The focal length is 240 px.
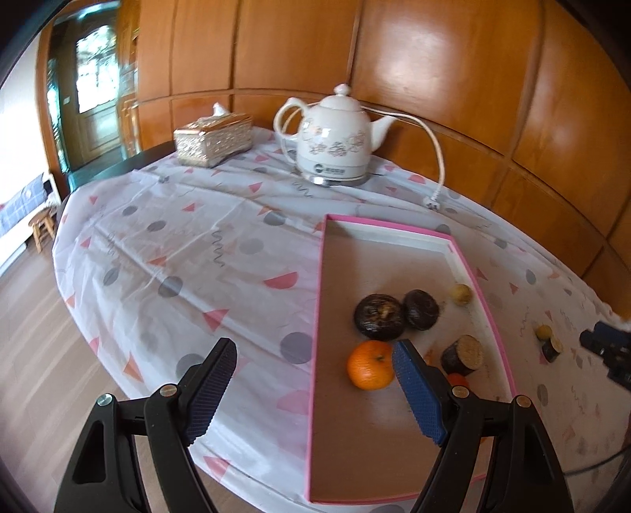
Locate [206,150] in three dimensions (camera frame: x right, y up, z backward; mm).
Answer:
(-227, 265, -432)

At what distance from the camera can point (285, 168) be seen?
46.8 centimetres

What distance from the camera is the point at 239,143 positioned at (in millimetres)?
505

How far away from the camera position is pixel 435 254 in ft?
1.023

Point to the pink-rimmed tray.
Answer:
[337,293]

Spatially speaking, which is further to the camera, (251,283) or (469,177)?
(469,177)

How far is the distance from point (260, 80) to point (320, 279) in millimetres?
628

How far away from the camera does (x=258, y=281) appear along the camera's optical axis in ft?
0.817

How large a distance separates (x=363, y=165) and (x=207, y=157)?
0.329 m

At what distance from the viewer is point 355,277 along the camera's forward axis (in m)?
0.263

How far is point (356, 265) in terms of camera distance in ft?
0.910

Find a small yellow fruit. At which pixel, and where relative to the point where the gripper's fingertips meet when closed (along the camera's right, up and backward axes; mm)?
(460, 294), offset (167, 13, -107)

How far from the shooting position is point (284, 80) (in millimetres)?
475

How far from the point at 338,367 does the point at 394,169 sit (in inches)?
17.77

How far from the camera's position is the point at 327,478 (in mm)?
124

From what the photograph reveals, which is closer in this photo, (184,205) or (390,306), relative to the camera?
(390,306)

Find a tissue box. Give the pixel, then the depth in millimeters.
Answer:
(213, 138), 425 millimeters

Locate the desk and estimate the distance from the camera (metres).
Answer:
(189, 252), 0.268 metres

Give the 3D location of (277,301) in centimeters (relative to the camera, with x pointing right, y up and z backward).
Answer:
(-3.5, -2.6, -23.3)

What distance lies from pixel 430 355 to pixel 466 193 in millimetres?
431

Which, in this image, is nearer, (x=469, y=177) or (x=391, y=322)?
(x=391, y=322)
